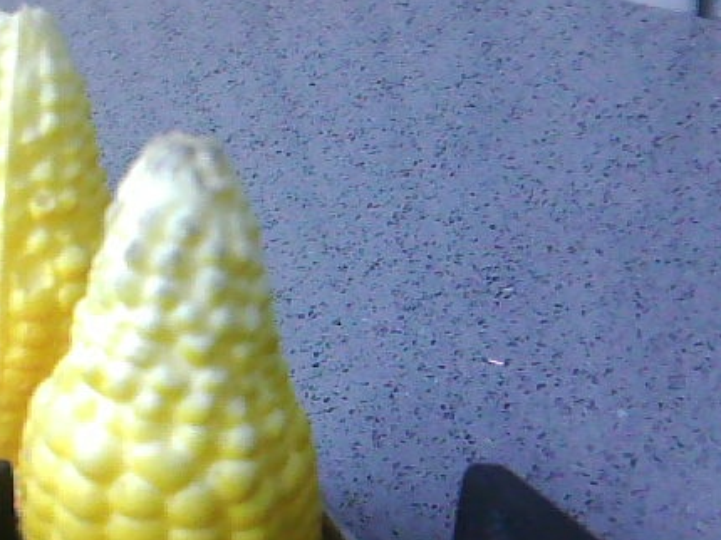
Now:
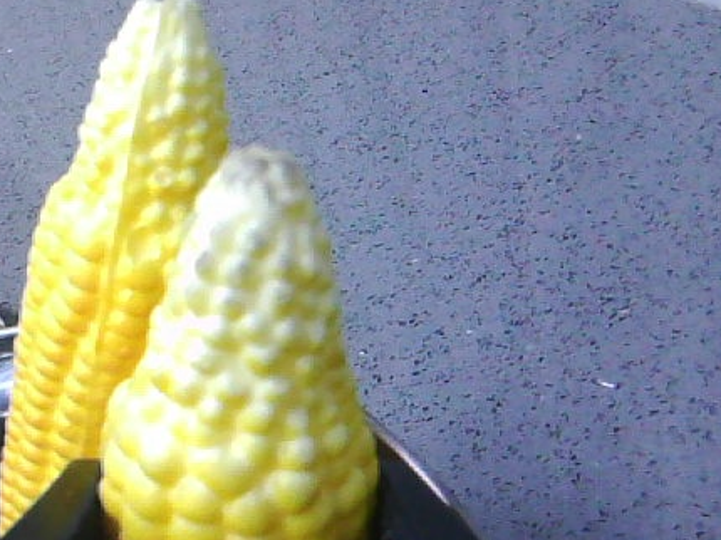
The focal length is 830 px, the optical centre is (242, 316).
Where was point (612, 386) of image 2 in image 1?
[501, 363]
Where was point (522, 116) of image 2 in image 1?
[405, 104]
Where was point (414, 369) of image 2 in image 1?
[314, 361]
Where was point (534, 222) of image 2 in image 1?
[421, 207]
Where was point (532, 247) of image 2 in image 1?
[420, 232]
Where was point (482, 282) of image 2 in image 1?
[375, 270]
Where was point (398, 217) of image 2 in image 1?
[292, 210]
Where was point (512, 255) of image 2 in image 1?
[402, 242]
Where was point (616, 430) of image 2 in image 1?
[506, 406]
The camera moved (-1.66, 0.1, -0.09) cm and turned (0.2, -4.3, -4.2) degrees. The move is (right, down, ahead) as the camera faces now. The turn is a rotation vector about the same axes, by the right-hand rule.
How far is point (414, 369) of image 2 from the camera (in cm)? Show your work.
In image 1: (314, 361)
Lens distortion: small
Corrected for the turn = (314, 361) rotated by (-0.2, 4.3, 4.2) degrees = (374, 372)
Shift in x = 374 − 414 = -40 px
Pixels from centre = 374 − 242 = 132 px
Depth = (focal length × move right − pixels from centre × move ahead) / shift = (830 × (-1.66) − 132 × (-0.09)) / (-40) = (-1377.8 − (-11.88)) / (-40) = -1365.92 / (-40) = 34.1 cm
